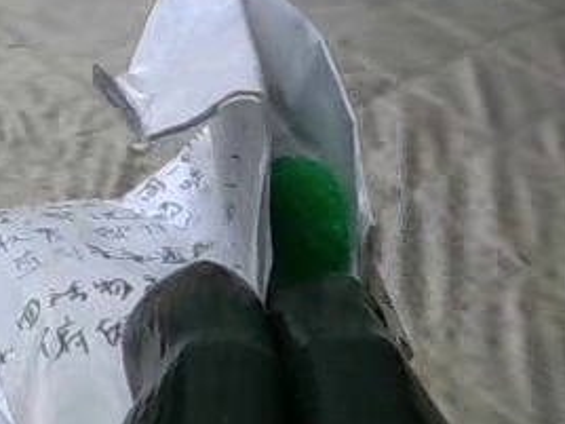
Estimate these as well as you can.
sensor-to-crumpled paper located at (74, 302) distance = 13 centimeters
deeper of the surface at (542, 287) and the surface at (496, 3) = The surface at (496, 3)
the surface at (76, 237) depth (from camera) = 14 centimeters
